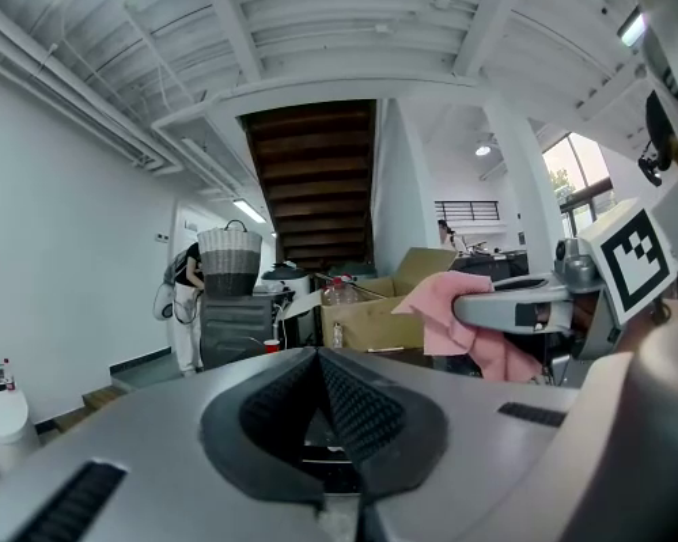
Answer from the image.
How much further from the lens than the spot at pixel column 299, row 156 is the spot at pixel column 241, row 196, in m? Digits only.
0.95

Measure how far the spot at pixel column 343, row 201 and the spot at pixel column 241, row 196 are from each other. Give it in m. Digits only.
1.69

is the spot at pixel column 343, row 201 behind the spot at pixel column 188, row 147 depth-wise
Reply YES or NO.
YES

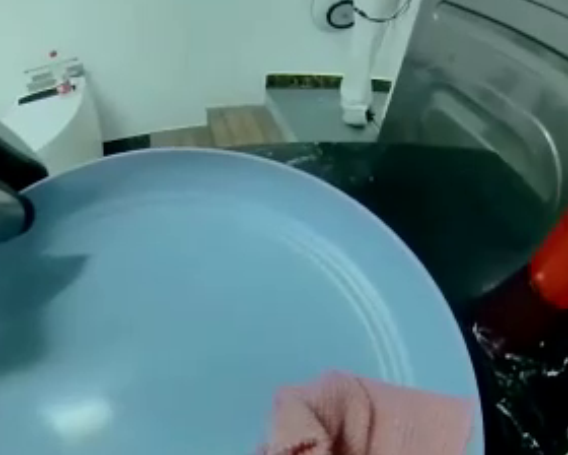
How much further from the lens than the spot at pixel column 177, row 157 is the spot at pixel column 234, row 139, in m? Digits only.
1.43

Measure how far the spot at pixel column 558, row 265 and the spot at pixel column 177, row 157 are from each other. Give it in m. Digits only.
0.25

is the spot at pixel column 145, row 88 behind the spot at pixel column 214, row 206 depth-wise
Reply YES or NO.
YES

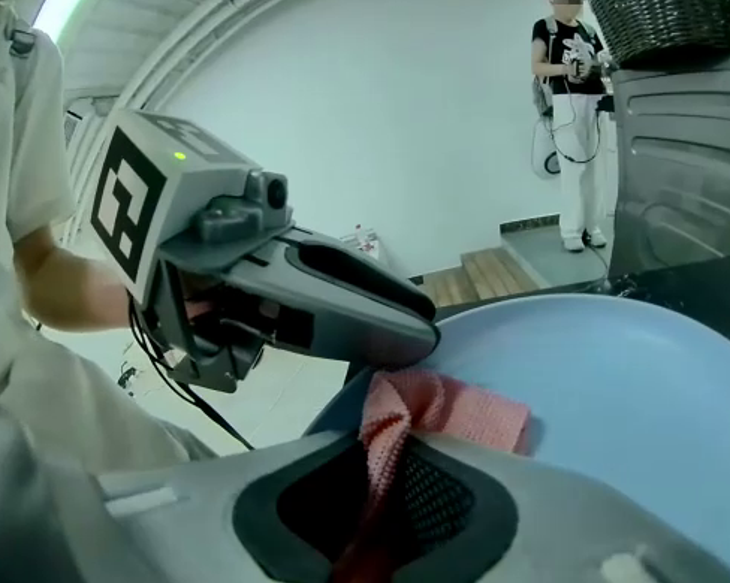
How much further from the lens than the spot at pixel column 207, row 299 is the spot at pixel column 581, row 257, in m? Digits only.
0.92

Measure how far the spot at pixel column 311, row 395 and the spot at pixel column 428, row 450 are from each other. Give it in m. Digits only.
1.49

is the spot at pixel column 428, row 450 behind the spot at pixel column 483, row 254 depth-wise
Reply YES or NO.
NO

